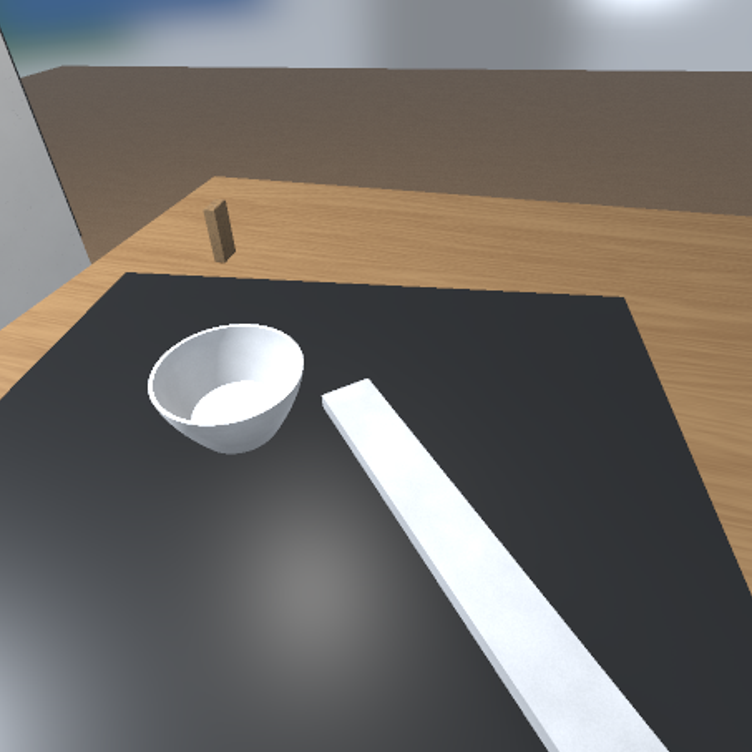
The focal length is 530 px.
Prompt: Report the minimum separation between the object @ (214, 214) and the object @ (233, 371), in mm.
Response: 165

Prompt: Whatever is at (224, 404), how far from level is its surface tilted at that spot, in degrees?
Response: 0

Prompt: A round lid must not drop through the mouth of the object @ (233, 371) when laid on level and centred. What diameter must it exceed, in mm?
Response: 82

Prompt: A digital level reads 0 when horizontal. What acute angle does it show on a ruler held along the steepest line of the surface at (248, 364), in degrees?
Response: 65

